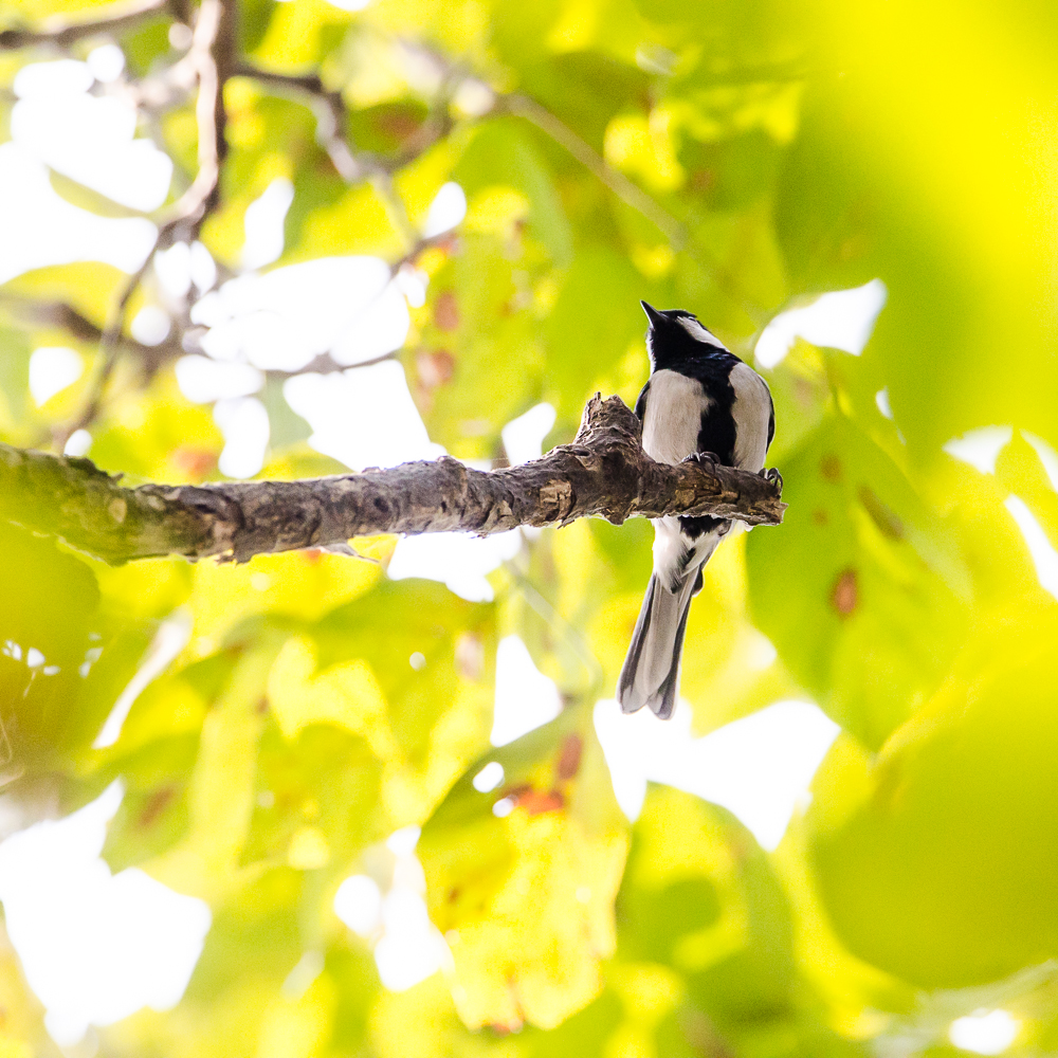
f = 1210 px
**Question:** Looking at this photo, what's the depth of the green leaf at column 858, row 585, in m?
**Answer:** around 0.425 m

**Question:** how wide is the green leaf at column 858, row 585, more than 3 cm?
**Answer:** yes

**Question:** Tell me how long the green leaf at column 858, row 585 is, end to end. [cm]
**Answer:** around 11.0 cm

